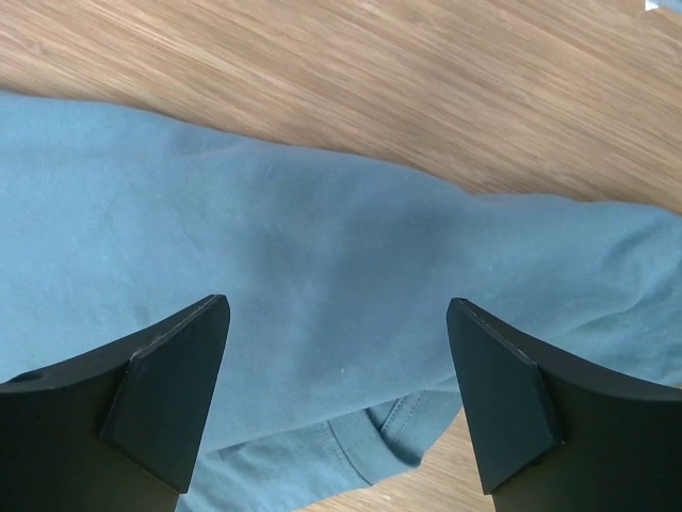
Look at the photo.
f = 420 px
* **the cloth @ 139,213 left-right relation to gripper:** Left.
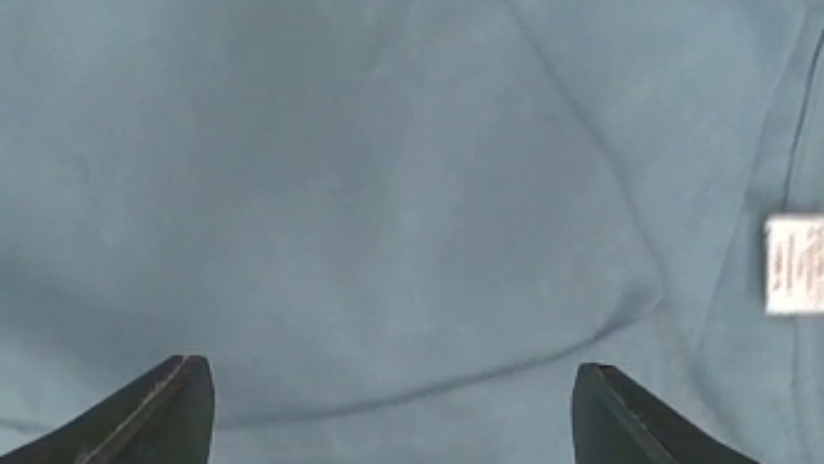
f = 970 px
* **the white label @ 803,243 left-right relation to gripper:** Right.
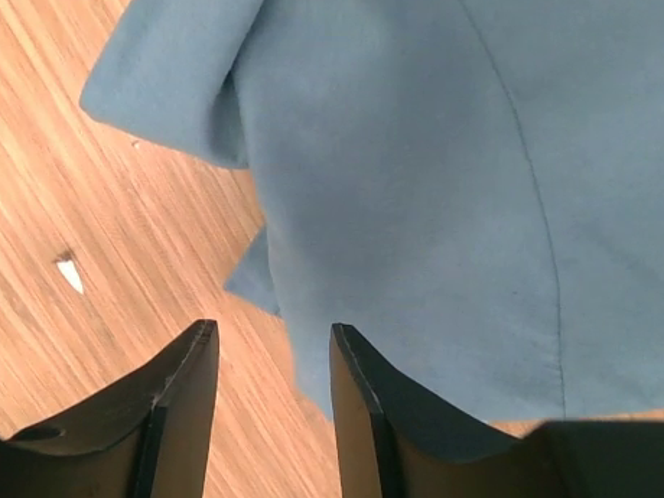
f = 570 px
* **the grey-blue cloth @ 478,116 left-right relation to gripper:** Right.
